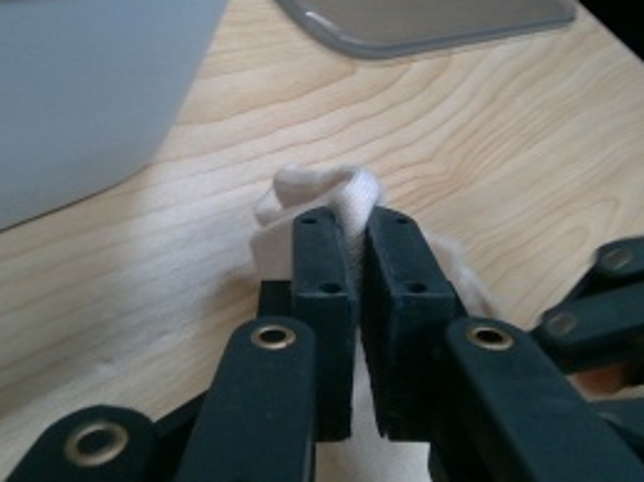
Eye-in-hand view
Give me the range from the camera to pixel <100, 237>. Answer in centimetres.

14

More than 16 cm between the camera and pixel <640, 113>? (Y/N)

Y

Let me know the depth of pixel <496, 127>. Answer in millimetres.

278

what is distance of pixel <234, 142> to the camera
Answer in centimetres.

19

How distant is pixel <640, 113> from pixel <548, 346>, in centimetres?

34

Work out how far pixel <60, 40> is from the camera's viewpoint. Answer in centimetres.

9

